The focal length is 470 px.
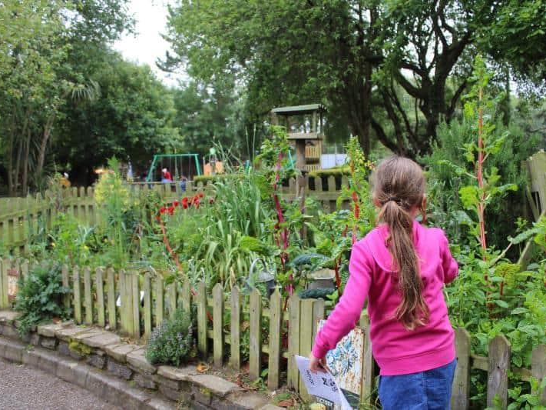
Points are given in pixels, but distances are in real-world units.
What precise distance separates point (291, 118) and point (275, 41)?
3686mm

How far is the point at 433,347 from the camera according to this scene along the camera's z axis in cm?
165

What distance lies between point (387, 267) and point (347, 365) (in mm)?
945

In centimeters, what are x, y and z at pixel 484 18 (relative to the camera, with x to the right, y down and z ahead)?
(406, -357, 897)

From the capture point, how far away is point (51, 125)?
66.5ft

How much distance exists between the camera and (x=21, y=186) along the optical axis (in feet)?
68.7

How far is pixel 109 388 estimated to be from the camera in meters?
3.39

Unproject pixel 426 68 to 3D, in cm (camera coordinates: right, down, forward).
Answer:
(442, -393, 1343)

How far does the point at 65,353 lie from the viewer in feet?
12.9

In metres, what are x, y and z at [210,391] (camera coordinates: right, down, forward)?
(-0.37, 1.11, 2.78)

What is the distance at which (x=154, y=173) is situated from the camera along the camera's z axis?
99.9 ft

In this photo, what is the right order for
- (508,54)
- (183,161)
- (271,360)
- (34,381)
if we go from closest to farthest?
(271,360) < (34,381) < (508,54) < (183,161)

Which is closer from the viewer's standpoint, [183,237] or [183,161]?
[183,237]

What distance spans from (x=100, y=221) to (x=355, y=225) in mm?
4973

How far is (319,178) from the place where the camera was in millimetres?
6198

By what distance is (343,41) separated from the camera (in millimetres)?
12519

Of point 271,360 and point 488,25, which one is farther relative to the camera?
point 488,25

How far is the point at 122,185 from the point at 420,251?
5.64m

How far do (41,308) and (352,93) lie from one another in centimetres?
1141

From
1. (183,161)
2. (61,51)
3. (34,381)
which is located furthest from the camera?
(183,161)

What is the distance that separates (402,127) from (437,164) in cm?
1389

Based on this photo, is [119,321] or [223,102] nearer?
[119,321]

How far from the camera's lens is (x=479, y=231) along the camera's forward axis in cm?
245
